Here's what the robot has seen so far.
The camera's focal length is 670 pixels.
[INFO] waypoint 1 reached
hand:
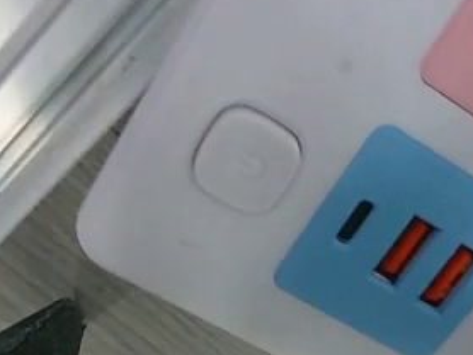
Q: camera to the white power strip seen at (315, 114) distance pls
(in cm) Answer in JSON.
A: {"answer_cm": 10.2}
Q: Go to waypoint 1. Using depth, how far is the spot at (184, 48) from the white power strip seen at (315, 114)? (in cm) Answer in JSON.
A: {"answer_cm": 2.2}
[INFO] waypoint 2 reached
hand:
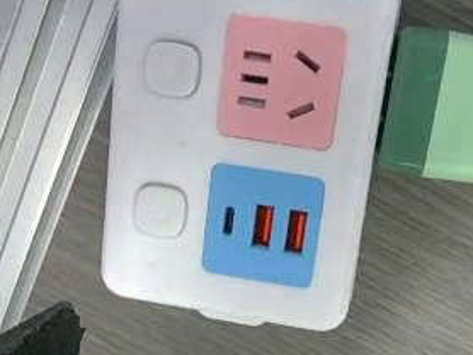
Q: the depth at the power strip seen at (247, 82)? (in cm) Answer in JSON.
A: {"answer_cm": 19.2}
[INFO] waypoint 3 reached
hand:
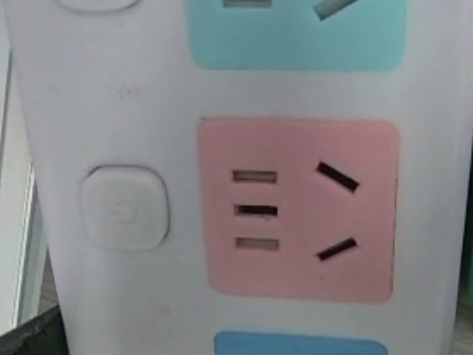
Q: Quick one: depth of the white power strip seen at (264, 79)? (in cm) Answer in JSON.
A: {"answer_cm": 10.9}
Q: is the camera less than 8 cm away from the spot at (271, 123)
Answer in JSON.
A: {"answer": false}
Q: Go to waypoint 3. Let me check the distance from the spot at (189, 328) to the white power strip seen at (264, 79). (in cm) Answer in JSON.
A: {"answer_cm": 5.1}
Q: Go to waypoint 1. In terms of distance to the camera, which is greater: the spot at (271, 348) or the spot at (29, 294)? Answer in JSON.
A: {"answer": "spot at (29, 294)"}
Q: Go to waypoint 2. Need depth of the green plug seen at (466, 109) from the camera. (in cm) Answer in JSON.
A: {"answer_cm": 18.2}
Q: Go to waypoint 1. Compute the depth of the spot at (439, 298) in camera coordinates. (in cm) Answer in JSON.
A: {"answer_cm": 11.0}
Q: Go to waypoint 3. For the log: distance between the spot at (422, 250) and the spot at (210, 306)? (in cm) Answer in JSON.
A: {"answer_cm": 4.1}
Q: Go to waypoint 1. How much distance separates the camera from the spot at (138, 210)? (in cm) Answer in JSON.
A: {"answer_cm": 10.9}
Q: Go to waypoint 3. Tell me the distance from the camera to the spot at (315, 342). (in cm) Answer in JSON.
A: {"answer_cm": 12.3}
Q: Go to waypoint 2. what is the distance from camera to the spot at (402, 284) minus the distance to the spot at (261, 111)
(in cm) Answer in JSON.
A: {"answer_cm": 3.1}
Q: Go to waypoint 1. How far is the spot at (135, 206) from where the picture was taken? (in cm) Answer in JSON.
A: {"answer_cm": 10.9}
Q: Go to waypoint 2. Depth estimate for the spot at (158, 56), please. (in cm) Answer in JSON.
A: {"answer_cm": 19.6}
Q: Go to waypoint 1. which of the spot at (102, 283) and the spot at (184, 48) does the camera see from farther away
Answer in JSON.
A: {"answer": "spot at (102, 283)"}
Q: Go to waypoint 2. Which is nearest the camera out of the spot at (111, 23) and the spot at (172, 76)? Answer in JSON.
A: {"answer": "spot at (172, 76)"}
